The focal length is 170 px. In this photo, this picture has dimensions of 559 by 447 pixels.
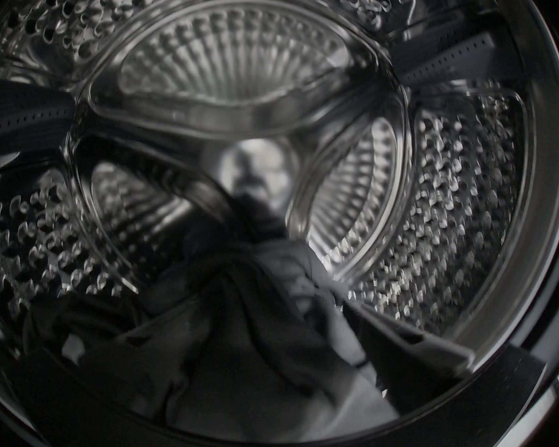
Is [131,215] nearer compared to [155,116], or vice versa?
[155,116]

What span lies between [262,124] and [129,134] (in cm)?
14.8

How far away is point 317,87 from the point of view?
0.145m

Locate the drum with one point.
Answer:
(239, 64)

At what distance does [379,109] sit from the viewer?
18.1cm

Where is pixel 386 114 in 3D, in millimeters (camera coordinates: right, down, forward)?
(151, -149, 186)

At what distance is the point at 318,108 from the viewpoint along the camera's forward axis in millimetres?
152

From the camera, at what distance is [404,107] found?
0.592 ft

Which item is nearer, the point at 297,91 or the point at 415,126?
the point at 297,91

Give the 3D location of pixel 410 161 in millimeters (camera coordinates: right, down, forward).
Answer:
(202, -92, 212)

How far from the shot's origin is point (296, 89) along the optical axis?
0.141m

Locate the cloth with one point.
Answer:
(253, 357)

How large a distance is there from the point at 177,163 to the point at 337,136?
173 mm

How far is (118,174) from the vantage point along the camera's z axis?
0.144m

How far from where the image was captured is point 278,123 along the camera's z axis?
0.149 m

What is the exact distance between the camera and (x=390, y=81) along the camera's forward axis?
0.162 m

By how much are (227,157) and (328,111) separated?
11.9cm
